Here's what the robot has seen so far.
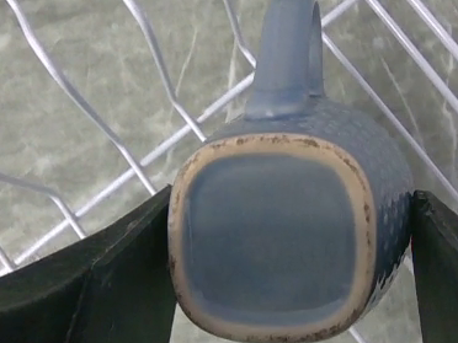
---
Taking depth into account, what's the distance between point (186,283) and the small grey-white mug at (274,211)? ~2.4 centimeters.
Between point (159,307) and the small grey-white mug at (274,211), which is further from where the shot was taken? Point (159,307).
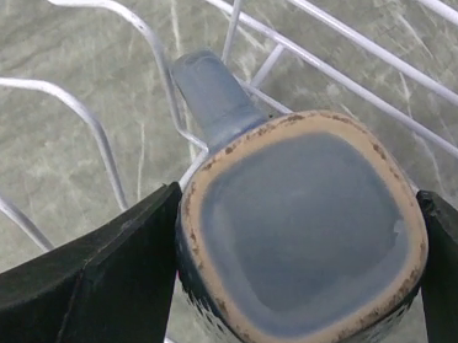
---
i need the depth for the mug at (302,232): ~11.1 centimeters.
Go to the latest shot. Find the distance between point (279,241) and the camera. ~11.1 centimeters.
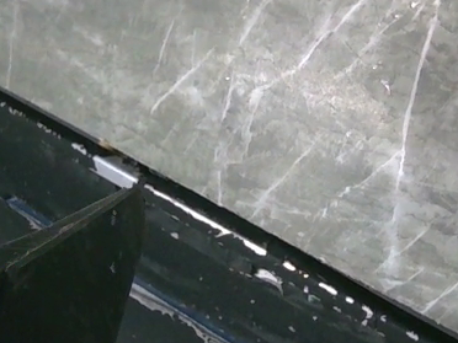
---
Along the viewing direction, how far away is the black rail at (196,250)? ~28.8 centimeters.
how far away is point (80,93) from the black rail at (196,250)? ~10.5 centimeters.
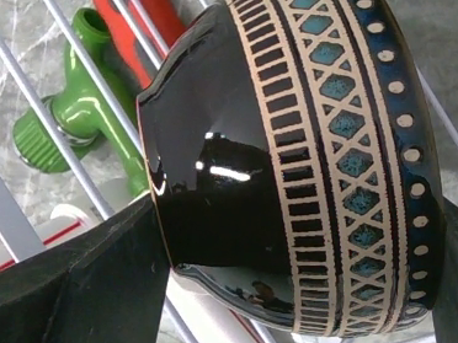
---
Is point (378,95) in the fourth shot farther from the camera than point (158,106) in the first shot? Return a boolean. False
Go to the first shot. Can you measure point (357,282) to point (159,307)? ~4.9 centimeters.
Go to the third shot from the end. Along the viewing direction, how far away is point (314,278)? ~10.9 centimeters.
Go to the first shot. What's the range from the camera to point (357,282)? ~10.4 centimeters.
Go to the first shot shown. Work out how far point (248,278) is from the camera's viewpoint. ~11.0 centimeters.
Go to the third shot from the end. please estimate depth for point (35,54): ~23.5 centimeters.
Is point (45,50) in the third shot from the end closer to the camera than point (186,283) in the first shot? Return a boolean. False
